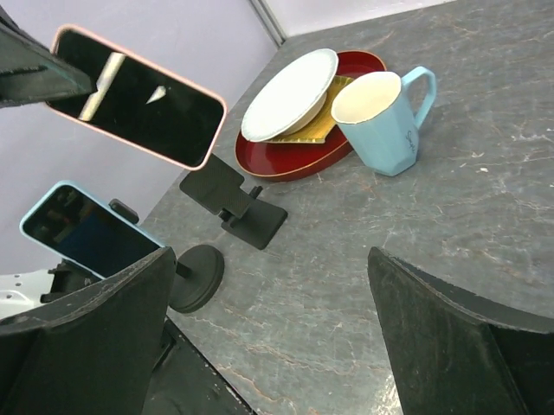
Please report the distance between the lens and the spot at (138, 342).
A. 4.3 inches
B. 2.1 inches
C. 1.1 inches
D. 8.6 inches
A
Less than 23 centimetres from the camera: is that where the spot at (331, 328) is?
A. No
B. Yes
A
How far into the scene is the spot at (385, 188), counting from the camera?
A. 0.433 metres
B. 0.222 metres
A
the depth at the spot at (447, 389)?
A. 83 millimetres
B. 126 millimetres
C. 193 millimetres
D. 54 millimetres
A
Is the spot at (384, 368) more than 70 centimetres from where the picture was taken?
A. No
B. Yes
A
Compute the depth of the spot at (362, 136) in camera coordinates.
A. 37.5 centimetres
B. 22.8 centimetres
A
